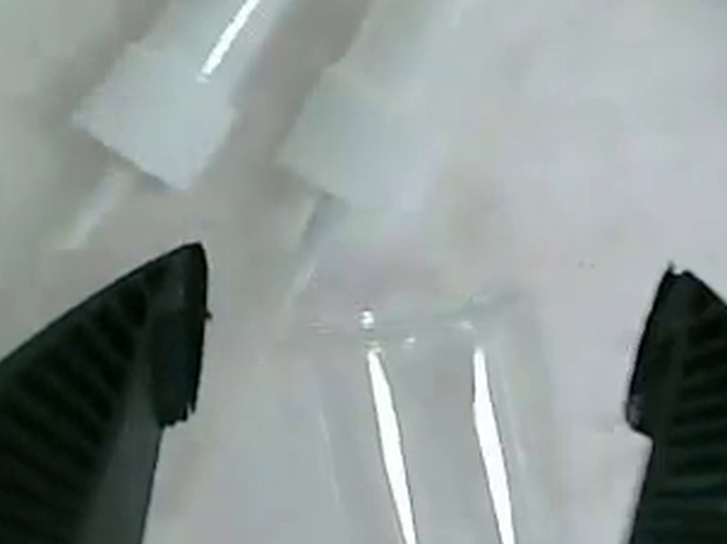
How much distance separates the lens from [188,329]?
130 mm

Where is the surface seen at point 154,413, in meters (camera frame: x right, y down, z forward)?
(-0.024, 0.016, 0.123)

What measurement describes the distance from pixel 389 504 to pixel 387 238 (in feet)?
0.148

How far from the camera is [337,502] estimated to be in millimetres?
189

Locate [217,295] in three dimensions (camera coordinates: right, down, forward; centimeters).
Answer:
(-2.6, 0.4, 18.8)

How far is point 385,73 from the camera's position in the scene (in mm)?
188

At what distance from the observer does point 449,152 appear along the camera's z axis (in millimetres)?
189

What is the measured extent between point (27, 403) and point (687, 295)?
7.5cm

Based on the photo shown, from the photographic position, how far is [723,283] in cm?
19.1

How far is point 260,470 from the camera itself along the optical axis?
188 millimetres

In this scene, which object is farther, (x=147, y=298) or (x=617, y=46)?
(x=617, y=46)

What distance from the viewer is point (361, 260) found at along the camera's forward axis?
18.9 cm

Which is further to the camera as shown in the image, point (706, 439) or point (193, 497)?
point (193, 497)

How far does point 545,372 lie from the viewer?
18.9 cm

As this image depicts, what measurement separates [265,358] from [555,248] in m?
0.054

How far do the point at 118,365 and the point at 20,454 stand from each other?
1.8cm

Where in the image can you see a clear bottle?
(425, 422)
